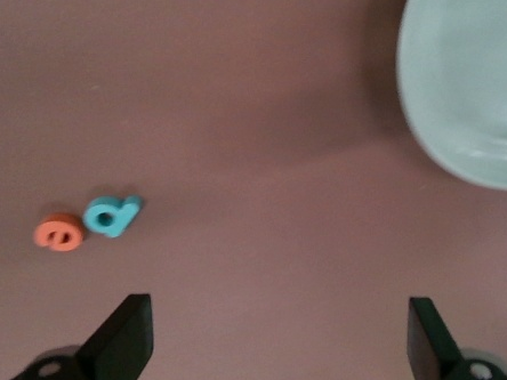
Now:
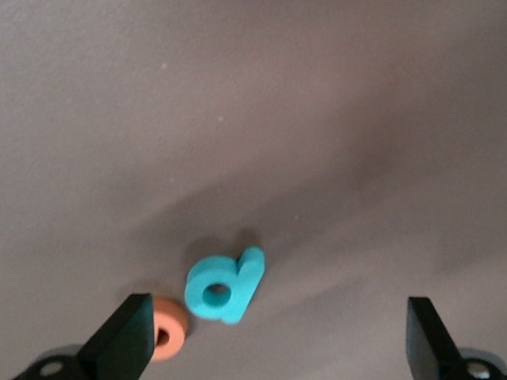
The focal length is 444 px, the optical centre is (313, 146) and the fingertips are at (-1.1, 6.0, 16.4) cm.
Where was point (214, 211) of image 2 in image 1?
[112, 171]
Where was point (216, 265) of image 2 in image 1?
[108, 202]
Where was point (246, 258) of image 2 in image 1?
[128, 201]
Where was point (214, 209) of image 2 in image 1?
[112, 170]
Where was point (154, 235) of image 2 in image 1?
[71, 177]
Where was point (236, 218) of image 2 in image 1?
[126, 177]
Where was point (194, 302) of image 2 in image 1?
[89, 221]
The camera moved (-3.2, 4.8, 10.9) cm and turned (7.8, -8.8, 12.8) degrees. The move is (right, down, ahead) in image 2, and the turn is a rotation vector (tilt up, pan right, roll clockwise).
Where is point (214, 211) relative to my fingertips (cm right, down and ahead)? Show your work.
Same point in image 1: (112, 171)
Lens distortion: small
With the camera's turn undone = (112, 171) rotated by (-7.8, 8.8, -12.8) degrees = (202, 265)
Shift in y = 265 − 211 = 54 px
Pixels from centre = 265 − 146 = 119 px
Depth = (focal length × move down − pixels from centre × move ahead) ÷ shift = (444 × 4.8 − 119 × 10.9) ÷ 54 = (2131.2 − 1297.1) ÷ 54 = 834.1 ÷ 54 = 15.4 cm
Right of the camera = (x − centre x) × depth ÷ focal length = (214 − 313) × 15.4 ÷ 444 = -3.4 cm
Down from the camera = (y − centre y) × depth ÷ focal length = (211 − 146) × 15.4 ÷ 444 = 2.3 cm
Offset = (right, down, depth) − fingertips = (-3.4, 2.3, 15.4) − (-1.1, 6.0, 16.4) = (-2.3, -3.7, -1.0) cm
If I closed now, would that point be between the fingertips? no
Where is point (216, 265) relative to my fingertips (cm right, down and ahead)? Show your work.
Same point in image 1: (108, 202)
Lens distortion: small
With the camera's turn undone = (108, 202) rotated by (-7.8, 8.8, -12.8) degrees = (204, 296)
Shift in y = 296 − 265 = 31 px
Pixels from centre = 296 − 146 = 150 px
Depth = (focal length × move down − pixels from centre × move ahead) ÷ shift = (444 × 4.8 − 150 × 10.9) ÷ 31 = (2131.2 − 1635) ÷ 31 = 496.2 ÷ 31 = 16.0 cm
Right of the camera = (x − centre x) × depth ÷ focal length = (216 − 313) × 16.0 ÷ 444 = -3.5 cm
Down from the camera = (y − centre y) × depth ÷ focal length = (265 − 146) × 16.0 ÷ 444 = 4.3 cm
Offset = (right, down, depth) − fingertips = (-3.5, 4.3, 16.0) − (-1.1, 6.0, 16.4) = (-2.4, -1.7, -0.4) cm
If I closed now, would that point be between the fingertips? maybe
